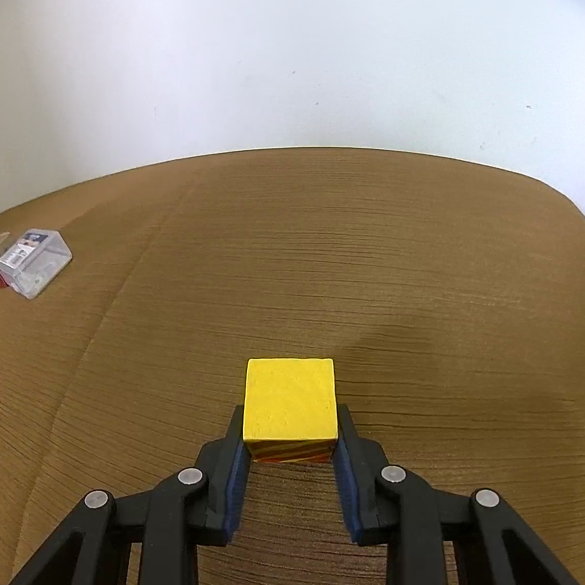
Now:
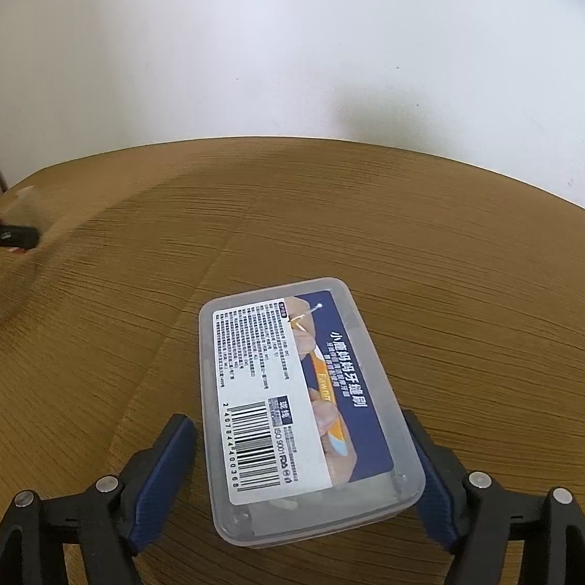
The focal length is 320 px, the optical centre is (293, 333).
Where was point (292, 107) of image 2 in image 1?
[207, 126]
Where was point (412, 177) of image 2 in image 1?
[311, 171]
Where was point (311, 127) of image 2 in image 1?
[226, 142]
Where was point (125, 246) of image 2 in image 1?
[66, 273]
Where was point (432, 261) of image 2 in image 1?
[313, 239]
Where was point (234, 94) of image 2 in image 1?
[155, 122]
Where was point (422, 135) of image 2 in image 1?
[326, 131]
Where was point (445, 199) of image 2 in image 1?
[340, 184]
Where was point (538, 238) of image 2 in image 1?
[435, 201]
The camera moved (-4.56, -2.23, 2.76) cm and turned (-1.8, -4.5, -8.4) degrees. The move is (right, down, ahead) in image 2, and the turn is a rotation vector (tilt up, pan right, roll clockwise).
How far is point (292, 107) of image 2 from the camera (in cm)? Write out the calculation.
Match in image 1: (207, 126)
Lens distortion: too large to triangulate
Depth ≈ 32.8 cm
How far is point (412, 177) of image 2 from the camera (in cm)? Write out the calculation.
Match in image 1: (311, 171)
Lens distortion: too large to triangulate
Depth ≈ 25.7 cm
